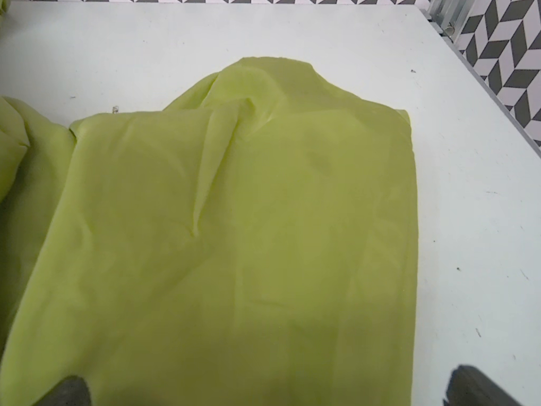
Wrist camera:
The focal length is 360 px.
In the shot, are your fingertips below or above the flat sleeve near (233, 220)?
below
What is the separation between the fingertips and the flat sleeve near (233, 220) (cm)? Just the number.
9.0
